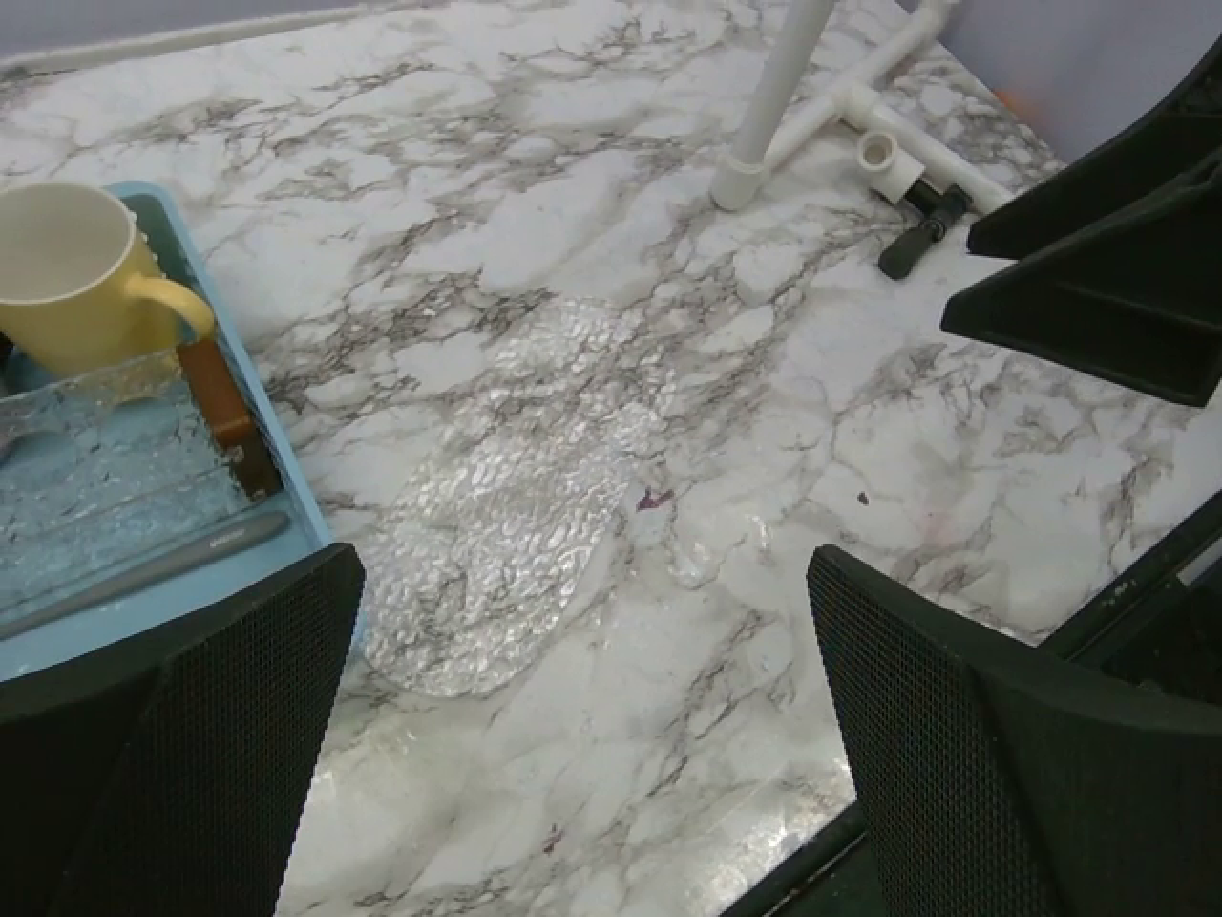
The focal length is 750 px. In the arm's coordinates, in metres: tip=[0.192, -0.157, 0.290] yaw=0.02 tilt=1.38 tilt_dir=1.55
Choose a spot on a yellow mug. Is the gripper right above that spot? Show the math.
Yellow mug: pixel (86, 300)
Where the gripper would land: (500, 756)
Offset right in the image ≈ -0.215 m
Offset up in the image ≈ 0.185 m
Image right, in the arm's axes = (cos(yaw), sin(yaw)) = (cos(0.02), sin(0.02)) = (1.000, 0.020)
Image up, in the arm's axes = (-sin(yaw), cos(yaw)) = (-0.020, 1.000)
Move = offset right * image right + offset up * image up = -0.215 * (1.000, 0.020) + 0.185 * (-0.020, 1.000) = (-0.219, 0.181) m
New position = tip + move = (0.192, -0.157) + (-0.219, 0.181) = (-0.027, 0.024) m
Distance to move = sqrt((-0.219)^2 + 0.181^2) = 0.284 m
Lined up (within 0.02 m)? 0.284 >= 0.02, so no
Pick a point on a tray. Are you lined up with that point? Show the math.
Tray: pixel (107, 621)
Where the gripper would land: (500, 756)
Offset right in the image ≈ -0.207 m
Offset up in the image ≈ 0.060 m
Image right, in the arm's axes = (cos(yaw), sin(yaw)) = (cos(0.02), sin(0.02)) = (1.000, 0.020)
Image up, in the arm's axes = (-sin(yaw), cos(yaw)) = (-0.020, 1.000)
Move = offset right * image right + offset up * image up = -0.207 * (1.000, 0.020) + 0.060 * (-0.020, 1.000) = (-0.208, 0.056) m
New position = tip + move = (0.192, -0.157) + (-0.208, 0.056) = (-0.016, -0.101) m
Distance to move = sqrt((-0.208)^2 + 0.056^2) = 0.215 m
Lined up (within 0.02 m)? 0.215 >= 0.02, so no
